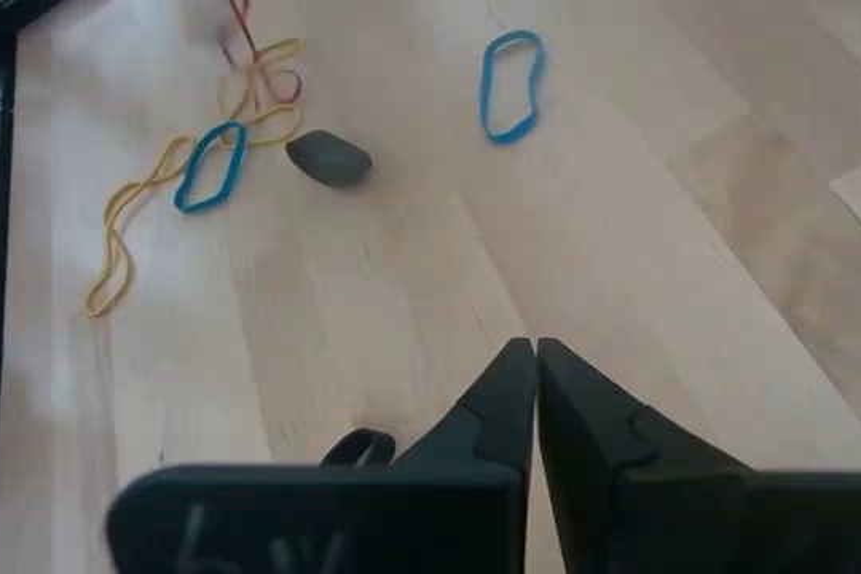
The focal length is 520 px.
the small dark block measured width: 2.6 cm
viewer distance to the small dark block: 28.6 cm
